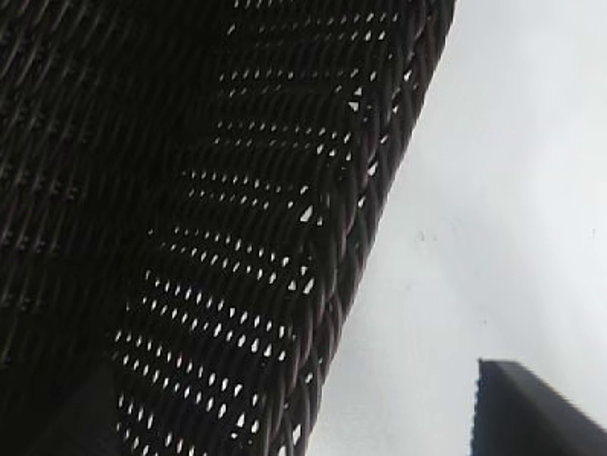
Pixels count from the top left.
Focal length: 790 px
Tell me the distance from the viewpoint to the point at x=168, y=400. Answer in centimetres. 25.6
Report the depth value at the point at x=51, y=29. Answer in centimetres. 27.4
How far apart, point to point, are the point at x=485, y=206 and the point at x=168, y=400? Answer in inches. 7.6
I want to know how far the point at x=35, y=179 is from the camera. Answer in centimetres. 27.4
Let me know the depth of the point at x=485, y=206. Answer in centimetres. 38.2
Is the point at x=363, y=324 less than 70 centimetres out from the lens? Yes.
